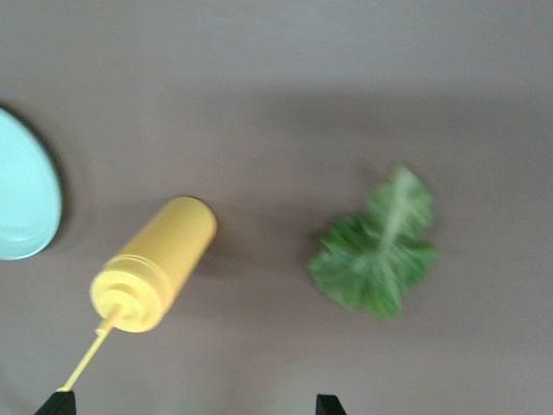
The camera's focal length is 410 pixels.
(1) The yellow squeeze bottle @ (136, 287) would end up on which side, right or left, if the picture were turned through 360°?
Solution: left
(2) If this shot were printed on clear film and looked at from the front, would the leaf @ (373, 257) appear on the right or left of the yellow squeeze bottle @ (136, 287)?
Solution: right
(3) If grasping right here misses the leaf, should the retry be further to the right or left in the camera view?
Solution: right
